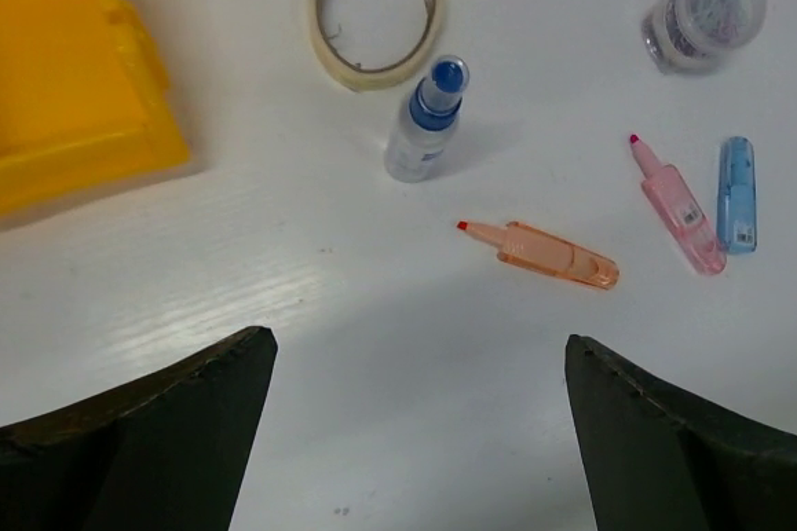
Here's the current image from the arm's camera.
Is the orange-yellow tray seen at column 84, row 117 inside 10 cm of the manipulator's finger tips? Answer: no
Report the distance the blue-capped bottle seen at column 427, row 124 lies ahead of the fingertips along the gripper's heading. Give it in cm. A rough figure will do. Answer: 14 cm
